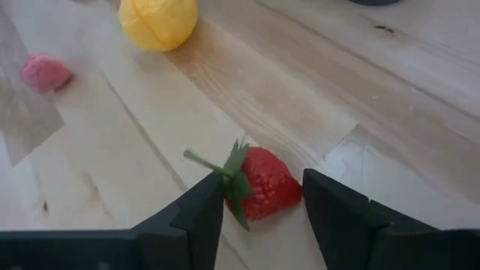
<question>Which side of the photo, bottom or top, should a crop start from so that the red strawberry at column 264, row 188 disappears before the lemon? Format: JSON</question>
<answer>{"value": "bottom"}</answer>
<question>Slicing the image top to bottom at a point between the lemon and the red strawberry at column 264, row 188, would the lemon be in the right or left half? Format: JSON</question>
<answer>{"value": "left"}</answer>
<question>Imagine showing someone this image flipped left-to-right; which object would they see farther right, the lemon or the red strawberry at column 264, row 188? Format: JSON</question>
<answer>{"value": "the lemon"}</answer>
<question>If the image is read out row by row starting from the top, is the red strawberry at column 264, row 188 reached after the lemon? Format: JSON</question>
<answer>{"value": "yes"}</answer>
